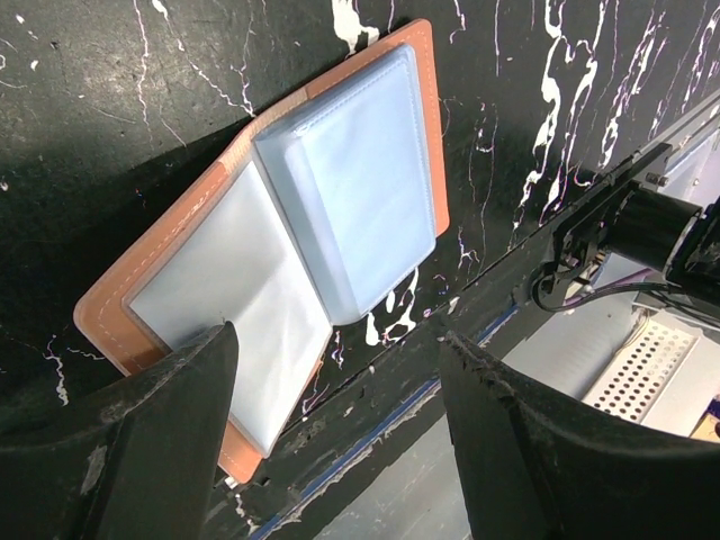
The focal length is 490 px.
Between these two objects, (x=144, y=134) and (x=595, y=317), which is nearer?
(x=144, y=134)

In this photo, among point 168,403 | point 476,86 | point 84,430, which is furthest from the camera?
point 476,86

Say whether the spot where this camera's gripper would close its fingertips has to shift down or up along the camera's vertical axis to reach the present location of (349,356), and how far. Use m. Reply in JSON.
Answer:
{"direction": "down", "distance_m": 0.026}

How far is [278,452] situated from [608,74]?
12.16 inches

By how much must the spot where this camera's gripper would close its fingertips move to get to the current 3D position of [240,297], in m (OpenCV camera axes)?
(-0.032, -0.010, 0.009)

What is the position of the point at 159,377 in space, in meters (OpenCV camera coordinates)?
(-0.041, 0.022, 0.097)

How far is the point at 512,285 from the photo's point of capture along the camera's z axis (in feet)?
1.207

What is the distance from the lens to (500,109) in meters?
0.250

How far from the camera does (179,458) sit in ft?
0.314

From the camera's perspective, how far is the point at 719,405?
8.529ft

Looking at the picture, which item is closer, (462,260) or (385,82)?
(385,82)

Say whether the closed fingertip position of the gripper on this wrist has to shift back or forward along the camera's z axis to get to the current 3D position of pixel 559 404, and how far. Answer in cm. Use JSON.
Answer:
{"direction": "back", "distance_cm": 6.3}

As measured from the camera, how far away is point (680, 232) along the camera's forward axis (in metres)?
0.395

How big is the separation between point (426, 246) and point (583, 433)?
16.3 centimetres

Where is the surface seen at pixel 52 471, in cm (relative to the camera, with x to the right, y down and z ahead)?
(-3.5, 2.3, 5.4)

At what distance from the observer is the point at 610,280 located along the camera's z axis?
0.510 m

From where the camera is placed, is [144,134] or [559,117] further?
[559,117]

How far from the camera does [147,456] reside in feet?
0.264

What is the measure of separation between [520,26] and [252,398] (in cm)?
20.5

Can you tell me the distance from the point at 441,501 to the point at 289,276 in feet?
1.341

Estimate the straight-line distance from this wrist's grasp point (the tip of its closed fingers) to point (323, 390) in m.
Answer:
0.111

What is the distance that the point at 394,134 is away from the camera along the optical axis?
0.593 feet

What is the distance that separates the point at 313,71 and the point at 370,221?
2.32 inches

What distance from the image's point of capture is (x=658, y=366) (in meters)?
0.788

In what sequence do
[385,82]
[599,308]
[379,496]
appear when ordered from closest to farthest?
1. [385,82]
2. [379,496]
3. [599,308]

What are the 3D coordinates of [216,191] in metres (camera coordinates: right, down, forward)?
(-0.042, -0.023, 0.140)

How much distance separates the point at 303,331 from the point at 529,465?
12.8 centimetres
